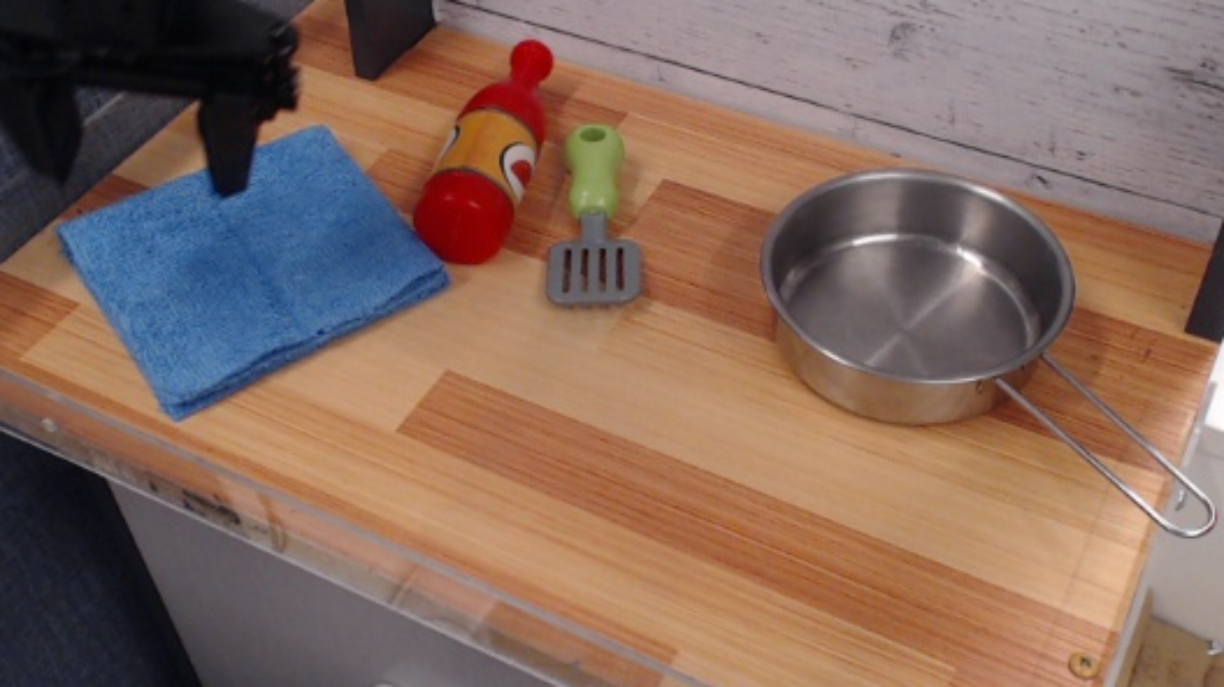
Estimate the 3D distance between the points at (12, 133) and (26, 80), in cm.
2.5
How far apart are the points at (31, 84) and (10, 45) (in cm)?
1.2
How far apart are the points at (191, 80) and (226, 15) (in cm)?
2.3
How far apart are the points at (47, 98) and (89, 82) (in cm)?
2.2
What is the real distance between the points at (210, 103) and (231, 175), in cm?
3.4
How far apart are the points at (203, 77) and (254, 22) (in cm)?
2.5
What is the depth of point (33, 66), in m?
0.415
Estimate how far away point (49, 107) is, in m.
0.434
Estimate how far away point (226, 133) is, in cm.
42.5
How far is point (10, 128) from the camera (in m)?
0.427
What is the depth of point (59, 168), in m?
0.449
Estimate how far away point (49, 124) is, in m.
0.435
